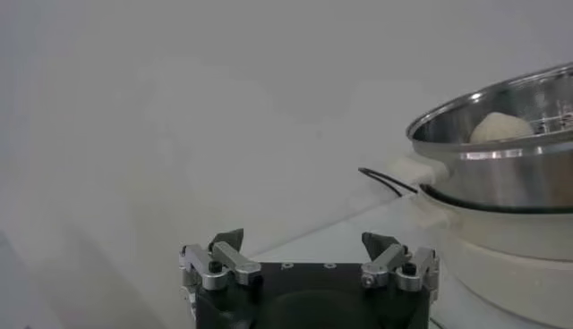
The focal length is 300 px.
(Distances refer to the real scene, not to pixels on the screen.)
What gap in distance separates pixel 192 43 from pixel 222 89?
0.344 ft

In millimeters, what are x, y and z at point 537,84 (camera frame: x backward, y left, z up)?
(-428, -366, 119)

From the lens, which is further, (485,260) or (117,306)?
(117,306)

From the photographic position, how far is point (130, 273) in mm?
665

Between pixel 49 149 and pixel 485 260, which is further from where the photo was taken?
pixel 49 149

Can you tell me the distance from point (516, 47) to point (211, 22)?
2.290 ft

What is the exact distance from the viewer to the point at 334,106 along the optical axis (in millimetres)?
651

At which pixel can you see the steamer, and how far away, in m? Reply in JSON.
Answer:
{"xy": [501, 169], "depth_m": 0.271}

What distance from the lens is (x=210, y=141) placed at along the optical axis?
2.057ft

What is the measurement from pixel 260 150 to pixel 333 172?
7.00 inches

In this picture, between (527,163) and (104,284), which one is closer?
(527,163)

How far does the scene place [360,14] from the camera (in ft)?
2.03

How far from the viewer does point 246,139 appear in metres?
0.64

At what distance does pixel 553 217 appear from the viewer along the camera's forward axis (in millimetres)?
258

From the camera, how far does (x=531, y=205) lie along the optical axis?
267 mm

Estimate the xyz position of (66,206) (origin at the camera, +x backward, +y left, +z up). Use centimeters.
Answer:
(-61.5, 46.7, -8.7)

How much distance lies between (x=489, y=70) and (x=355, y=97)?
1.103 ft

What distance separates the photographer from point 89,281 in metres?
0.66
